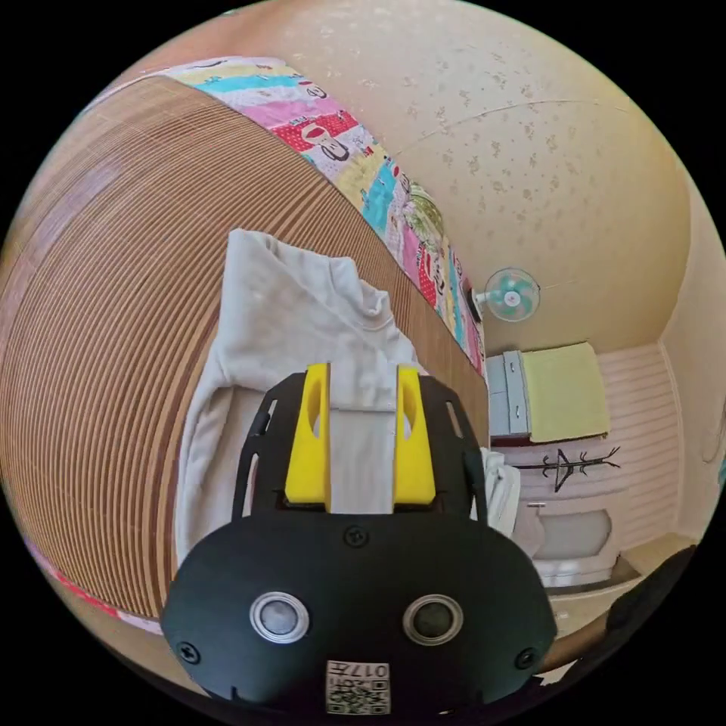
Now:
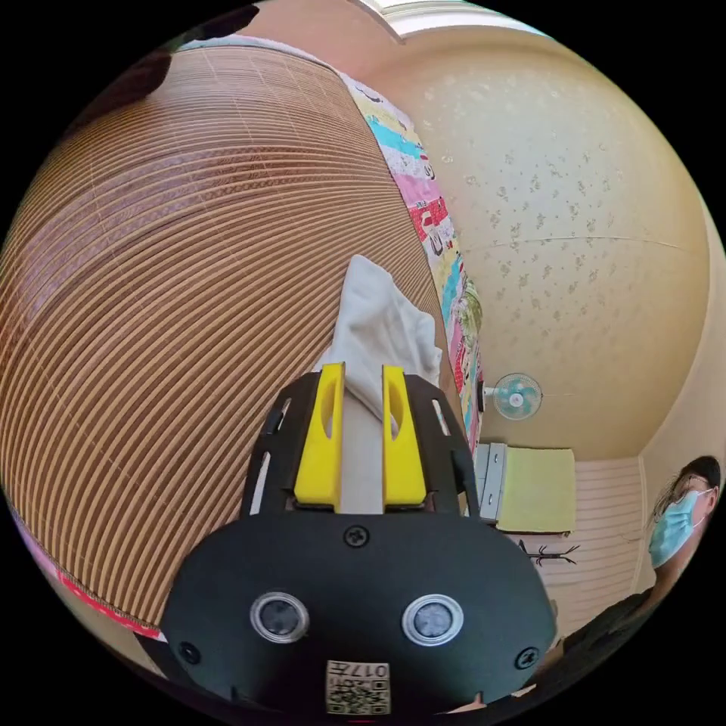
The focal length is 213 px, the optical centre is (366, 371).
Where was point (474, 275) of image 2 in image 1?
[417, 176]
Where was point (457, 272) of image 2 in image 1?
[389, 176]
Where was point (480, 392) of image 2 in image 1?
[471, 301]
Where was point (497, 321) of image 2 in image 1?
[462, 218]
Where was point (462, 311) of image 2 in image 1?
[410, 214]
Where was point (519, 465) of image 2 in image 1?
[538, 370]
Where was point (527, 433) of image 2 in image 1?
[537, 333]
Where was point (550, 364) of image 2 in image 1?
[539, 251]
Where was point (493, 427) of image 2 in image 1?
[498, 335]
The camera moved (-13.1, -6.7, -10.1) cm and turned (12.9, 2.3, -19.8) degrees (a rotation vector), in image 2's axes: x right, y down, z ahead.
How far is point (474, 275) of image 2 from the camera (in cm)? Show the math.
In image 1: (417, 176)
Lens distortion: too large to triangulate
Depth ~ 100.9 cm
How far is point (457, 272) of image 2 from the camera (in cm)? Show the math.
In image 1: (389, 176)
Lens distortion: too large to triangulate
Depth ~ 83.8 cm
